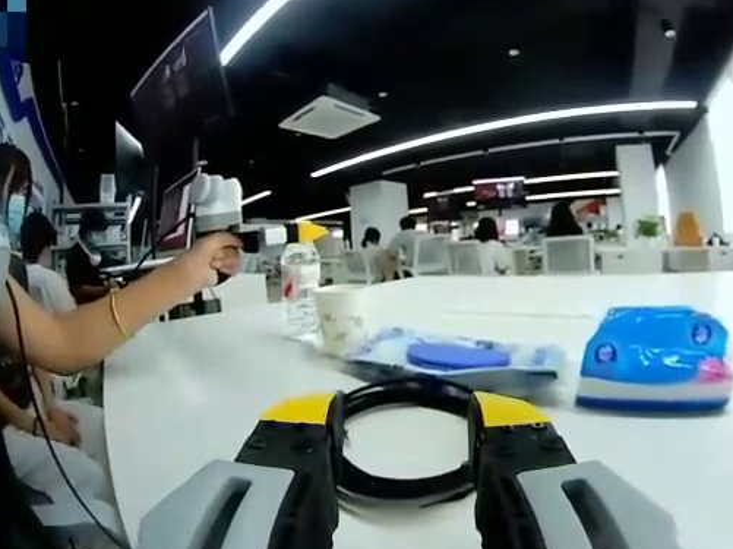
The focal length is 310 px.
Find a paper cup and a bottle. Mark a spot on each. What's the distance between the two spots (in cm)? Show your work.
Paper cup: pixel (340, 303), depth ≈ 35.5 cm
Bottle: pixel (302, 259), depth ≈ 43.5 cm
Offset across the image ≈ 8.9 cm
Depth offset = 43.5 - 35.5 = 8.0 cm
Total distance = √(offset across the image² + depth offset²) = √(8.9² + 8.0²) = 12.0 cm
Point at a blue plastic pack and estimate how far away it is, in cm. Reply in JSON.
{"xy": [650, 356], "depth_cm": 16.4}
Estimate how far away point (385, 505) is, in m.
0.122
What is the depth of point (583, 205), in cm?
471.1
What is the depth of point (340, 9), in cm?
192.3
